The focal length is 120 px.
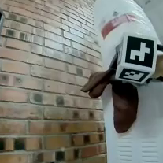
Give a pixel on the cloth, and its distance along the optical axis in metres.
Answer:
(123, 104), 0.372 metres

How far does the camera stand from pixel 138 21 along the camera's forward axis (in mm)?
470

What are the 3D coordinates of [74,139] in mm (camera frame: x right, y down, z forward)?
(-23, 257, 490)

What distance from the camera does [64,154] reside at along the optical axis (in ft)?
1.410

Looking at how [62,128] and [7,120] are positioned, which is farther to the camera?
[62,128]

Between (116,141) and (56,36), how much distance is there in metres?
0.598

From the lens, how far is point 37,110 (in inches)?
16.76

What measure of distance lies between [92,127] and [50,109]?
0.252 meters

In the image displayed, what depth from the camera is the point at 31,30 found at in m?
0.565

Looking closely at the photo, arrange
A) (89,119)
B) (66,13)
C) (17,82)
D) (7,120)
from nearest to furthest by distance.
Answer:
(7,120) < (17,82) < (89,119) < (66,13)

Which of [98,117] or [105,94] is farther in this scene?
[98,117]

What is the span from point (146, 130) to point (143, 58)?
21.9cm

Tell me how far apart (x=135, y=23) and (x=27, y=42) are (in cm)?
46.3

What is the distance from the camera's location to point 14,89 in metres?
0.396

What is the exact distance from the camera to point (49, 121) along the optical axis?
1.451 feet

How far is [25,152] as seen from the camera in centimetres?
33.3

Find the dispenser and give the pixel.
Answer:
[161, 132]

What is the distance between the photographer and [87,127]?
1.855 ft

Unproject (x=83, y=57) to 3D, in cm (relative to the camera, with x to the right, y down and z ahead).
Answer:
(1.1, -14.4, 74.6)
